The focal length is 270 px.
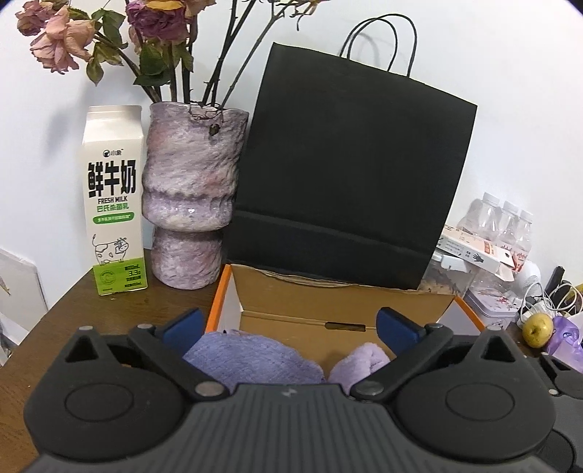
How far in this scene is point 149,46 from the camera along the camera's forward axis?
218 mm

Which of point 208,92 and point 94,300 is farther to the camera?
point 94,300

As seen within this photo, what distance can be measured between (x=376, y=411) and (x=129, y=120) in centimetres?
33.5

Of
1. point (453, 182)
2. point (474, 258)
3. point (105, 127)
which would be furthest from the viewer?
point (474, 258)

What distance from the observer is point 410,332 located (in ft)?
0.333

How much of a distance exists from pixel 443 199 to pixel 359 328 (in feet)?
0.657

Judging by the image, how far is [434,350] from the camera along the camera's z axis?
2.91 inches

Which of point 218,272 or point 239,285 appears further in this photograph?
point 218,272

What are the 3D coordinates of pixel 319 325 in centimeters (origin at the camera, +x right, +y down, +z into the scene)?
(3.8, 10.8, 34.0)

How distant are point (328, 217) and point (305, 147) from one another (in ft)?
0.274

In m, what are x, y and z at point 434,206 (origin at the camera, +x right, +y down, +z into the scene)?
(0.172, -0.043, 0.289)

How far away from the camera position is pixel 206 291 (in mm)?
358

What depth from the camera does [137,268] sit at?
0.309m

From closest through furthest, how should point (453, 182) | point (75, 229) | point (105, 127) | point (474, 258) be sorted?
point (105, 127), point (453, 182), point (474, 258), point (75, 229)

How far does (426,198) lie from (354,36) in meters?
0.257

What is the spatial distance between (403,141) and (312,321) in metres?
0.245

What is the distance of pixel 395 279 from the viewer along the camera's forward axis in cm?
33.1

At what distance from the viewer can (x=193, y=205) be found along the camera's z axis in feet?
0.959

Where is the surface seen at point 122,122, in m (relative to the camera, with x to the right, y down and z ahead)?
(-0.189, -0.136, 0.242)

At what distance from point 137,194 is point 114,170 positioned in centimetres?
4.2

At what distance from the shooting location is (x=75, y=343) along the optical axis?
67 mm

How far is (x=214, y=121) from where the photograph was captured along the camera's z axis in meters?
0.259

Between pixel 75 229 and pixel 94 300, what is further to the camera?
pixel 75 229
